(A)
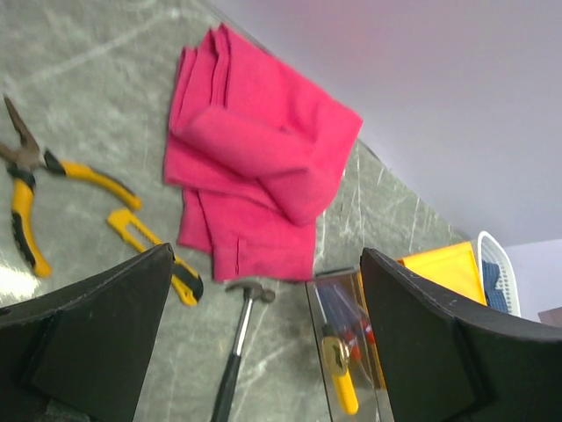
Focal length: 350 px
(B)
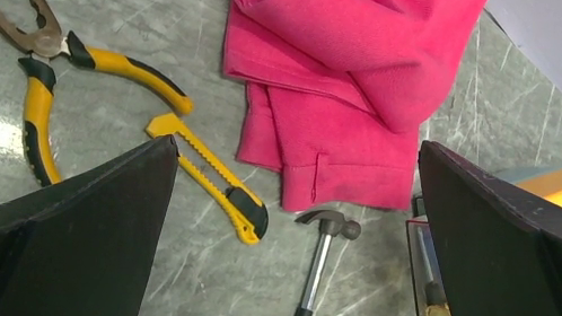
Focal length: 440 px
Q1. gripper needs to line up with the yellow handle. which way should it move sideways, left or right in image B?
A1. left

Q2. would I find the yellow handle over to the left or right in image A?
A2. left

